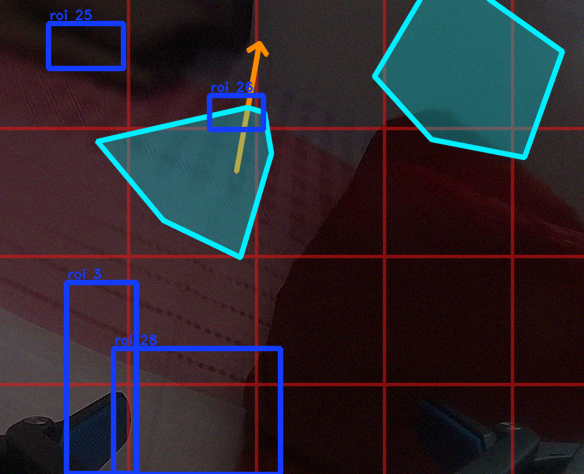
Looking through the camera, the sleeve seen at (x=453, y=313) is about 15.0 centimetres away.
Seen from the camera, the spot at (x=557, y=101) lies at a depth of 42.9 centimetres.
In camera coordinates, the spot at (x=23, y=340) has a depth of 15.7 centimetres.
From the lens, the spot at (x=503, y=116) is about 45.7 centimetres away.
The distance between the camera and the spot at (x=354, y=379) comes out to 15.7 centimetres.
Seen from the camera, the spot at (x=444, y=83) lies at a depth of 45.5 centimetres.
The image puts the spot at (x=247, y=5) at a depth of 43.2 centimetres.
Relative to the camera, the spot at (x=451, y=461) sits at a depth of 10.2 centimetres.
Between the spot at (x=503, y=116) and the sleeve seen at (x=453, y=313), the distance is 40.0 centimetres.
